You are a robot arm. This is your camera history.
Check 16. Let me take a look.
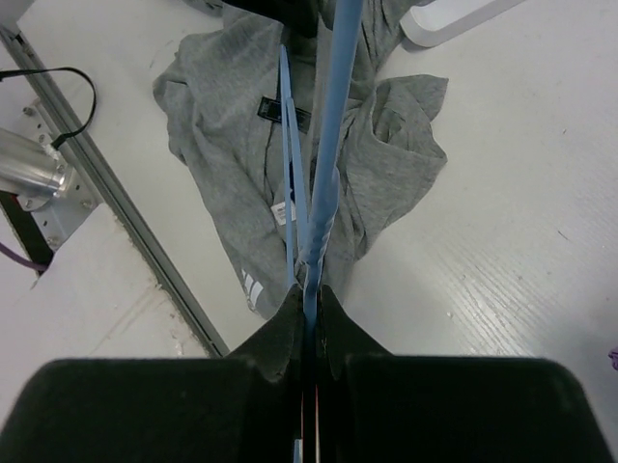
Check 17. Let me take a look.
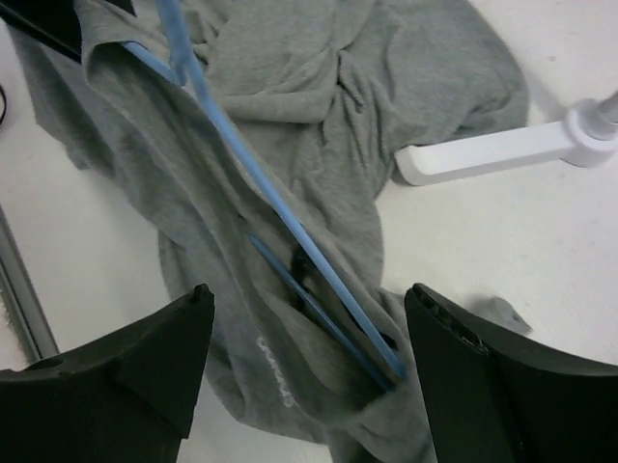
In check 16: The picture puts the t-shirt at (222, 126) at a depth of 12 inches.
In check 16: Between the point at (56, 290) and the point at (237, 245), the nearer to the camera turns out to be the point at (237, 245).
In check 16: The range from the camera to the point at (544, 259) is 11 inches.
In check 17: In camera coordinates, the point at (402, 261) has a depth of 12 inches.
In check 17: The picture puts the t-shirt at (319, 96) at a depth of 13 inches.
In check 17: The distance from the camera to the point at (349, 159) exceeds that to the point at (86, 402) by 10 inches.
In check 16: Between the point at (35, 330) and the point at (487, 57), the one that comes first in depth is the point at (487, 57).
